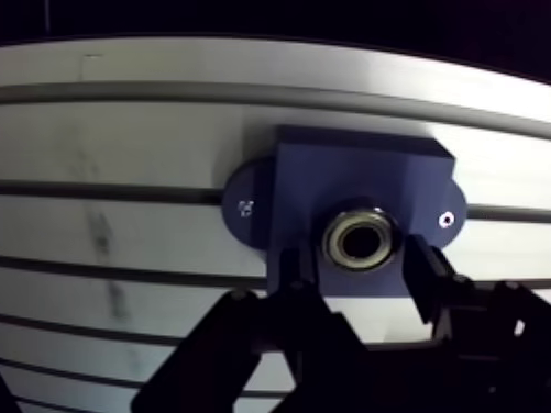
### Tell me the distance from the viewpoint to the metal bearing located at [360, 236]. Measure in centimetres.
approx. 17.6 cm

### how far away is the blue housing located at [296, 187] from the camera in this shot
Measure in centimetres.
approx. 17.0 cm

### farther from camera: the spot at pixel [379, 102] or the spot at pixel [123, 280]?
the spot at pixel [123, 280]

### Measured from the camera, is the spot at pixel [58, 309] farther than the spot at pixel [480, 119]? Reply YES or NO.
YES

